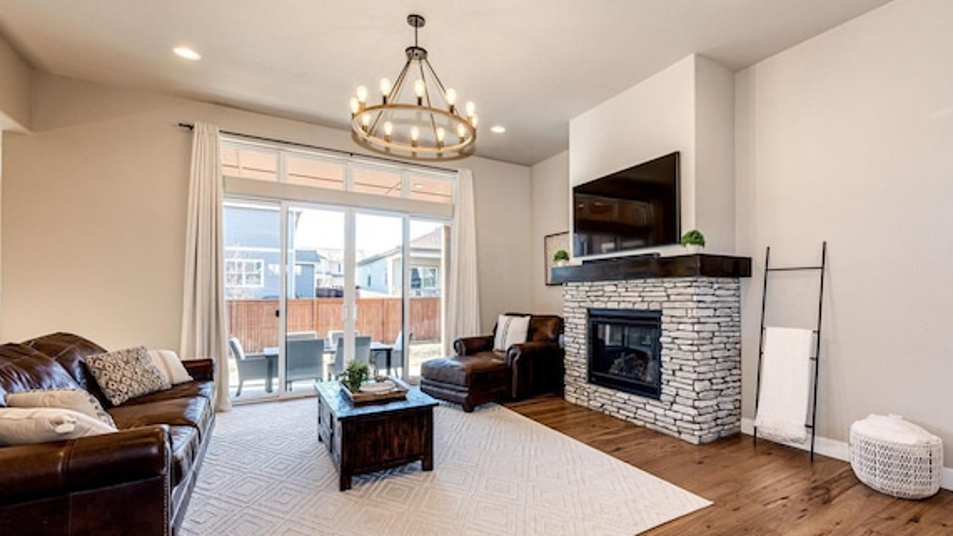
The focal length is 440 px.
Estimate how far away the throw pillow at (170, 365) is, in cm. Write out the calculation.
Endpoints: (148, 350), (192, 380)
Real size ~ 44.3 cm
Size in pixels = sqrt((192 - 148)**2 + (380 - 350)**2) = 53 px
Depth = focal length * real size / size in pixels = 440 * 44.3 / 53 = 367.8 cm
